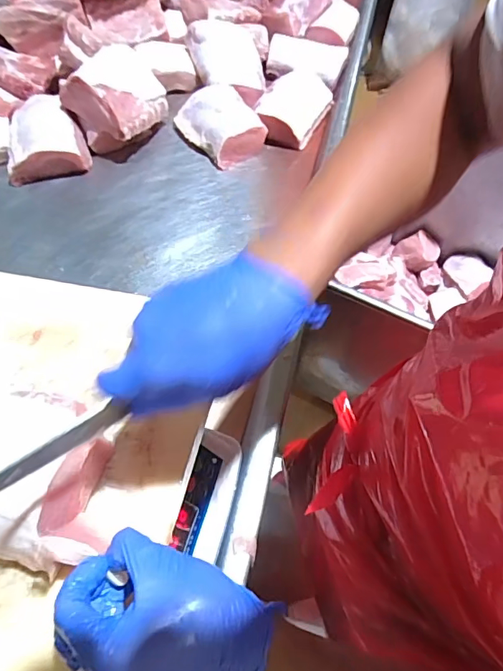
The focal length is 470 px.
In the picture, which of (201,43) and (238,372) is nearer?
(238,372)

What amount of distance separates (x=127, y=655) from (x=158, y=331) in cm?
18.4

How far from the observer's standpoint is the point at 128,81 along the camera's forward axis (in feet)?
3.15

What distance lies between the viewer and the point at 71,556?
0.31 metres

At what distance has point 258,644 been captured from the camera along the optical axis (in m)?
0.27

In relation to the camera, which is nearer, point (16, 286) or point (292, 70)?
point (16, 286)

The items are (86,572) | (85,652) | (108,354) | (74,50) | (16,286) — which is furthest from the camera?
(74,50)

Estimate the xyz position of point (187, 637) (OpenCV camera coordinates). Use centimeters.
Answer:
(-3.7, 18.0, 26.3)

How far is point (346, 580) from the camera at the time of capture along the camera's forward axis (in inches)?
15.72

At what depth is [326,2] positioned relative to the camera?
1.07 metres

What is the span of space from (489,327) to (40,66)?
3.449 feet

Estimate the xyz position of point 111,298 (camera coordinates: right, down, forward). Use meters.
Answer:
(-0.140, -0.033, 0.484)

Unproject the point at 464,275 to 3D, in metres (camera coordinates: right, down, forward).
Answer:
(0.659, -0.170, 1.433)

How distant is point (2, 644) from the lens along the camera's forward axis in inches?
12.66

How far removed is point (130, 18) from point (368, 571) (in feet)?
3.72

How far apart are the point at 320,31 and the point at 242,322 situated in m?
1.01

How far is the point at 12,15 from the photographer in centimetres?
98.0

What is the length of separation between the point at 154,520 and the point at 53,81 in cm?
93.6

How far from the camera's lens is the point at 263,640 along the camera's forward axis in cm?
27.2

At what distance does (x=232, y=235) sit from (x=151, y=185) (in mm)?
195

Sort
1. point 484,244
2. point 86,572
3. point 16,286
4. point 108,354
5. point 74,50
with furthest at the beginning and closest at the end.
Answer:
point 484,244 → point 74,50 → point 16,286 → point 108,354 → point 86,572

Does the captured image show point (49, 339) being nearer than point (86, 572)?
No

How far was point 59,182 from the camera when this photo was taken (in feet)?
2.94
